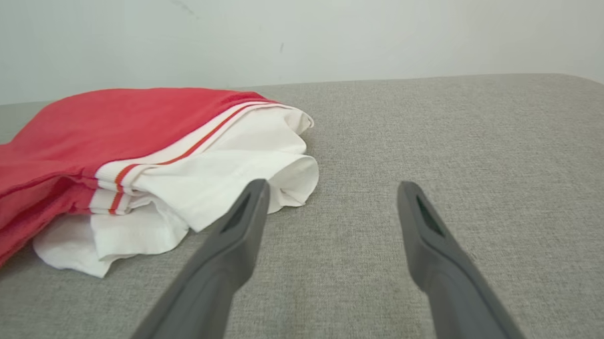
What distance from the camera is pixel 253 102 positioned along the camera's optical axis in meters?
0.241

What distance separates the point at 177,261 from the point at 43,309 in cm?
6.9

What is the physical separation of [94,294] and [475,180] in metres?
0.240

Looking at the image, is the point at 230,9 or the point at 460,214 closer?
the point at 460,214

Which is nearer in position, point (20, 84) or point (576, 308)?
point (576, 308)

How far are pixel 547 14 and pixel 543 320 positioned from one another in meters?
0.573

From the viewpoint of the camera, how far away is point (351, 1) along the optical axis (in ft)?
1.714

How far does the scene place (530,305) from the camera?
0.155 meters

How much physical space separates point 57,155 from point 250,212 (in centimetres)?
18.6

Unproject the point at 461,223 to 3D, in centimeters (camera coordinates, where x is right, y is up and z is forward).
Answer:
(9.7, -3.3, 19.4)

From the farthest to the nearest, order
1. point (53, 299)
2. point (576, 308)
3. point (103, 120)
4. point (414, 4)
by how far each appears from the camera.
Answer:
point (414, 4), point (103, 120), point (53, 299), point (576, 308)

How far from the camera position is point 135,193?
0.642 ft

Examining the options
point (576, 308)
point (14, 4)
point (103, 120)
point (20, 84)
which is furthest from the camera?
point (20, 84)

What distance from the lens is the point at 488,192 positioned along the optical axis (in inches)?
8.32

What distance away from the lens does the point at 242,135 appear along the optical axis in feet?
0.712

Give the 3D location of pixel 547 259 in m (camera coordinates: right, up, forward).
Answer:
(0.135, -0.050, 0.170)

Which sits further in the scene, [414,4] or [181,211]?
[414,4]

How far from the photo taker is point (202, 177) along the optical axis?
0.194 m

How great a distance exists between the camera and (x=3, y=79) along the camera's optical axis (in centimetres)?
67.8

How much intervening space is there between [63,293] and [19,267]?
41 millimetres

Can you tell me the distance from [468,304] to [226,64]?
2.025 feet

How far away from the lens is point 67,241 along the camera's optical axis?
206 millimetres

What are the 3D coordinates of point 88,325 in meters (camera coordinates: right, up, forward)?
(-0.106, -0.077, 0.176)
